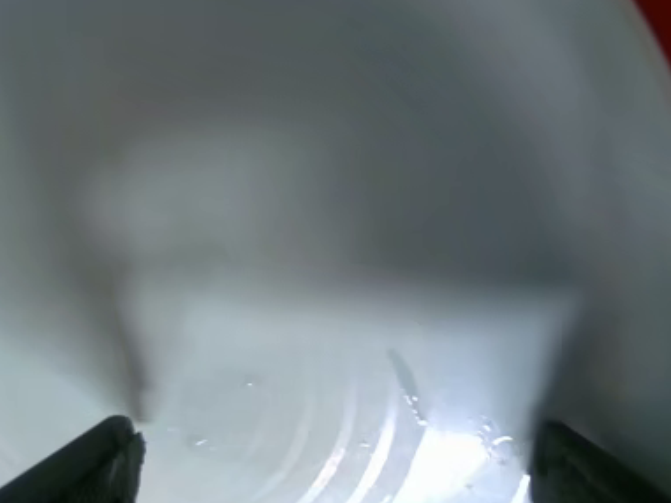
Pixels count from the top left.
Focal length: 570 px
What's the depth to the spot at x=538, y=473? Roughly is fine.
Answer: Approx. 9 centimetres
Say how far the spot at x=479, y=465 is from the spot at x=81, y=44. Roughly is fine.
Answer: Approx. 10 centimetres
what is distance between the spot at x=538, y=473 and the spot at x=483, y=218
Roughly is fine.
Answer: Approx. 4 centimetres
